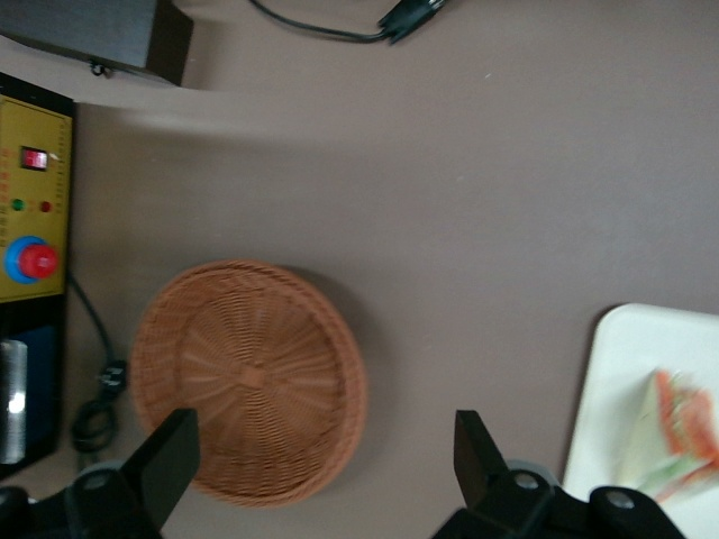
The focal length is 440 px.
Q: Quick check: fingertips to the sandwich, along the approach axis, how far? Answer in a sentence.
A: In the gripper's forward direction, the gap from the tips to the sandwich measures 8.1 in.
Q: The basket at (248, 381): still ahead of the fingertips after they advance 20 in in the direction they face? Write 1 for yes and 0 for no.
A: 0
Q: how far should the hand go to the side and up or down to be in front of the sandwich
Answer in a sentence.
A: For a straight-on approach to the sandwich, shift the end effector 11.4 in right and 5.2 in down.
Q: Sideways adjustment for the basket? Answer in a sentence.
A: The lateral move that lines the hand up with the basket is 5.0 in left.
